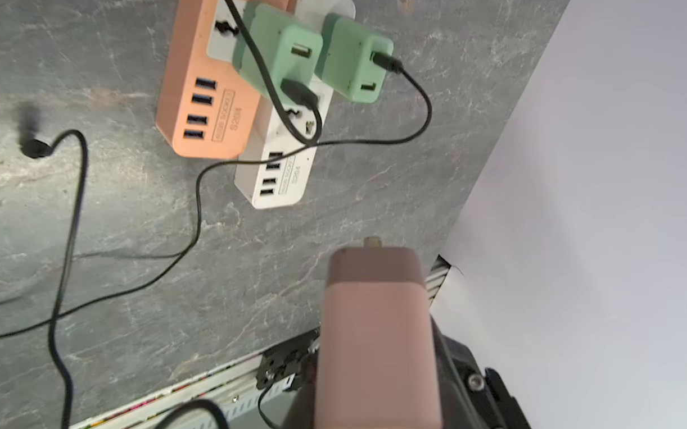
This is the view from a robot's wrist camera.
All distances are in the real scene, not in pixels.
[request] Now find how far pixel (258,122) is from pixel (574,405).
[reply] 68.8 cm.
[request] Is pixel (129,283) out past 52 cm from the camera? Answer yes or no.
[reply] No.
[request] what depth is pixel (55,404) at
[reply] 34.1 cm.
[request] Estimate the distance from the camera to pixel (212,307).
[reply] 39.4 cm.
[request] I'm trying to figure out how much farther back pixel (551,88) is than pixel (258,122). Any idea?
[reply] 30.0 cm.
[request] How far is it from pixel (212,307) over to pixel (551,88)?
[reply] 56.5 cm.
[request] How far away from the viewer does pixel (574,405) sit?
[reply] 63.9 cm.
